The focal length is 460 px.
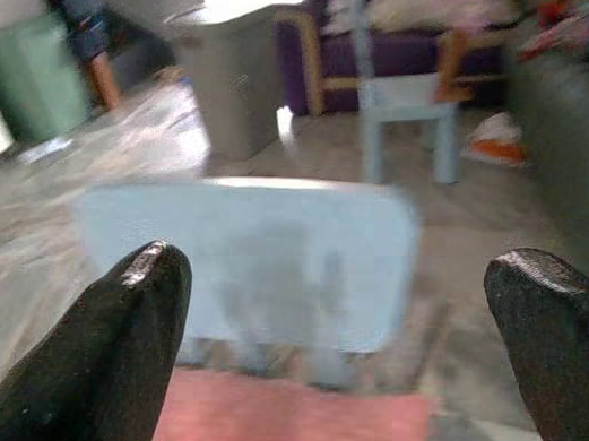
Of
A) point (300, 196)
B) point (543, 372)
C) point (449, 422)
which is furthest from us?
point (449, 422)

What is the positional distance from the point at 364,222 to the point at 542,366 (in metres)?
0.347

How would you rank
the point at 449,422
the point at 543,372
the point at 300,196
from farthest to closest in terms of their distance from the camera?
1. the point at 449,422
2. the point at 300,196
3. the point at 543,372

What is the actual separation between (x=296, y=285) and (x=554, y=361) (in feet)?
1.323

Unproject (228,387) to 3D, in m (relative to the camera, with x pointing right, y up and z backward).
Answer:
(-0.074, -0.188, -0.514)

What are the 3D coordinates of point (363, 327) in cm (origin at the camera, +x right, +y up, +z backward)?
(7.1, -11.1, -47.5)

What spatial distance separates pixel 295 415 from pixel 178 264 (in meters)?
0.428

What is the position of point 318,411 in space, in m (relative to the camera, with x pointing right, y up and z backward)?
(0.025, -0.201, -0.480)

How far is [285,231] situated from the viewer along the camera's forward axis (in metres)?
0.454

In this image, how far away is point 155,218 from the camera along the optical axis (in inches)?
19.03

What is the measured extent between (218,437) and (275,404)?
66 millimetres

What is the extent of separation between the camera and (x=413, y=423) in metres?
0.465

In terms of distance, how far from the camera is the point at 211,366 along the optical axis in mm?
555

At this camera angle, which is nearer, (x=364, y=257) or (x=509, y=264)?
(x=509, y=264)

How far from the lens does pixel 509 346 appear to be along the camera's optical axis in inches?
3.79

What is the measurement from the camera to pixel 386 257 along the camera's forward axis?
1.425 ft

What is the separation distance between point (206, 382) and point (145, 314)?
1.588 ft

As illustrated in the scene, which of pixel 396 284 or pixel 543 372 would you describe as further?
pixel 396 284

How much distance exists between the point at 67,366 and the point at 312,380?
19.58 inches

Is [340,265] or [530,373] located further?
[340,265]

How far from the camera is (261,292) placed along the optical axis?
1.611 feet

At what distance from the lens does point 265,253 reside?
1.543 ft

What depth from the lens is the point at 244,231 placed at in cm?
46.5
